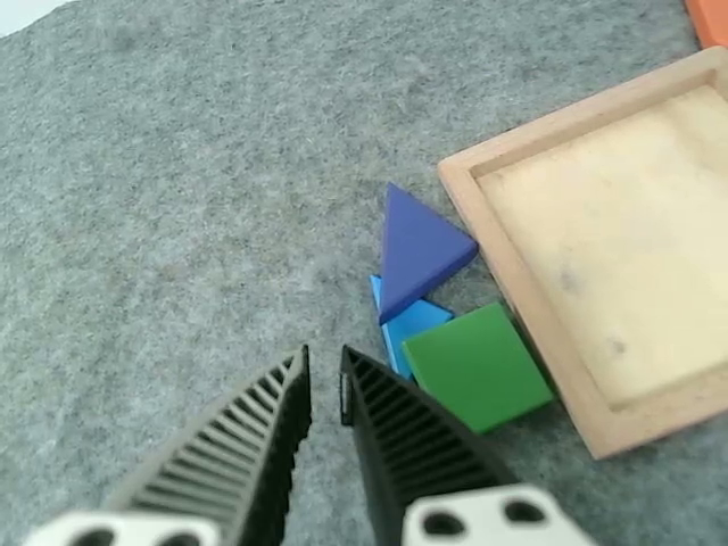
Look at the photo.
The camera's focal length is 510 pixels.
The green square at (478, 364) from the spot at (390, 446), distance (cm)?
roughly 7.5 cm
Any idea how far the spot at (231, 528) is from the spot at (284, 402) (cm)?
roughly 3.2 cm
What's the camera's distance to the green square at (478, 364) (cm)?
roughly 16.2 cm
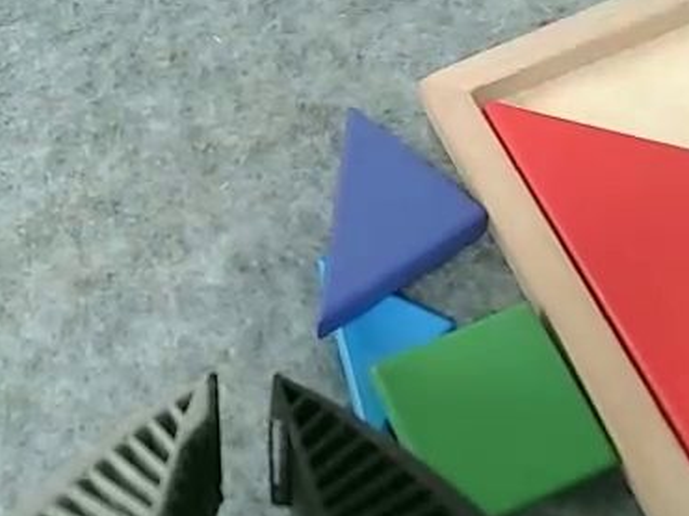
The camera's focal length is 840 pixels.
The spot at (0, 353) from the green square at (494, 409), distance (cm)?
roughly 12.2 cm
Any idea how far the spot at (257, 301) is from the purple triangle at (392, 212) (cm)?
roughly 3.9 cm
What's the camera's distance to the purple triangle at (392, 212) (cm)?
roughly 19.2 cm
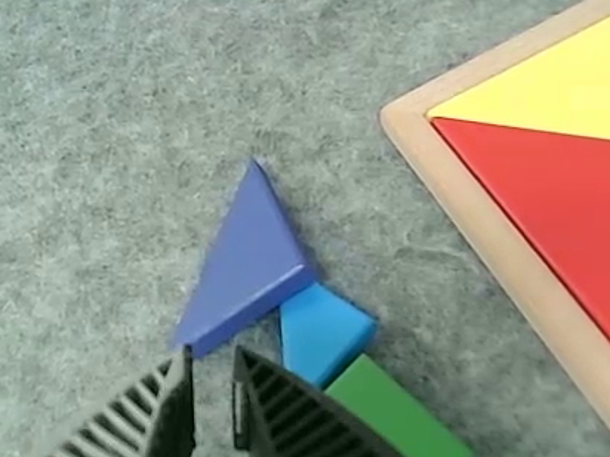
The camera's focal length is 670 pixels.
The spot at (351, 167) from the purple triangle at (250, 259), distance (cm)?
roughly 4.8 cm
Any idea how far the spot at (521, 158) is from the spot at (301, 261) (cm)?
roughly 7.1 cm
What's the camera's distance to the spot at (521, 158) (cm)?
roughly 19.8 cm
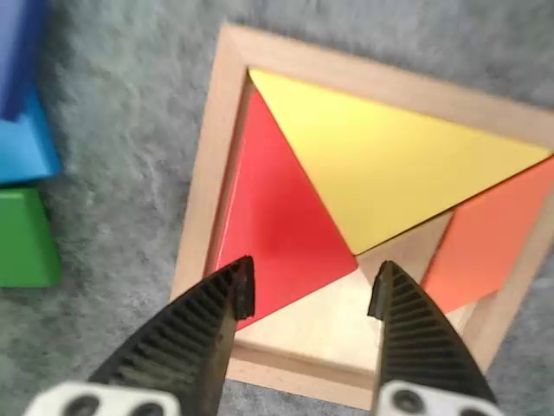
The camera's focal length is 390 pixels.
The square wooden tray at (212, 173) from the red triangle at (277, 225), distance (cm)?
roughly 3.0 cm
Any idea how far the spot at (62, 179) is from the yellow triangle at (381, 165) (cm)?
roughly 11.6 cm
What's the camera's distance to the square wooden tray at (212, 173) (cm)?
roughly 13.5 cm
